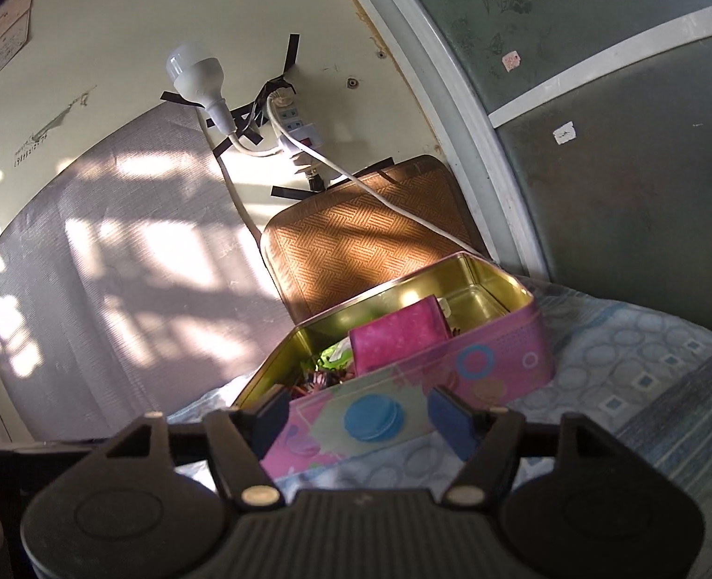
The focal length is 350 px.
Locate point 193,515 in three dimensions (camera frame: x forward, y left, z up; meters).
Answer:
(0.046, 0.029, -0.038)

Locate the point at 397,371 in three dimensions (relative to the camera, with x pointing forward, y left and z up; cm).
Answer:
(24.8, -3.0, -5.9)

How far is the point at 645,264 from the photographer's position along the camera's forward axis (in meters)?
0.28

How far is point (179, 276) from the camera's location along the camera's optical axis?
0.56 metres

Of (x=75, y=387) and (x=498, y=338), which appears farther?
(x=75, y=387)

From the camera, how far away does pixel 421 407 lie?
25.3 centimetres

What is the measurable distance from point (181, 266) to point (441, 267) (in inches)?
17.14

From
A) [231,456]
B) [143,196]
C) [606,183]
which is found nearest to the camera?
[231,456]

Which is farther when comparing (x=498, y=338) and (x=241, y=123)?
(x=241, y=123)

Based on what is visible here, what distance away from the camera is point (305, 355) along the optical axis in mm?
554

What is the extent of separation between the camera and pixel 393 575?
1.44 inches

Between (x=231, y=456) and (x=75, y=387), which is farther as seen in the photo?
(x=75, y=387)

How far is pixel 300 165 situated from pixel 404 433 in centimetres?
44.3

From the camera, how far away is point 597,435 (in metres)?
0.07

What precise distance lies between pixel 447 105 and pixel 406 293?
33.7 centimetres

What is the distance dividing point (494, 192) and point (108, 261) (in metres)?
0.71

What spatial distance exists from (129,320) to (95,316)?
0.08 m

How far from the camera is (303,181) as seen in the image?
1.893ft

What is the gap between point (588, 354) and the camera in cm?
23.8

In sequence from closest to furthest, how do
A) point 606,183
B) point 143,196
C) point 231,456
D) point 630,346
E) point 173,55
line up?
point 231,456
point 630,346
point 606,183
point 173,55
point 143,196

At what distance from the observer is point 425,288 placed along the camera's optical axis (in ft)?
1.76

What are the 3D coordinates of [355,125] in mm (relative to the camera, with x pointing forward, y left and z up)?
(584, 2, 296)
